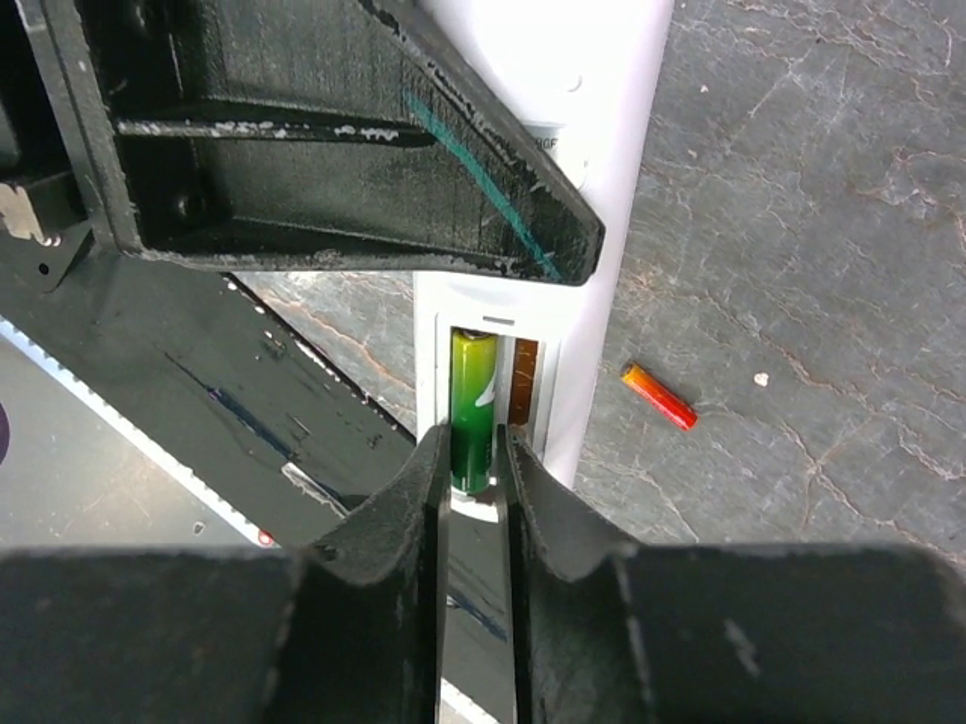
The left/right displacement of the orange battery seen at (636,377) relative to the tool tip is 7.9 centimetres right.
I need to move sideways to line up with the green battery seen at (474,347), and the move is 0.1 centimetres right.
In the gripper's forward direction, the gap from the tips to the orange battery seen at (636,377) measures 9.4 centimetres.
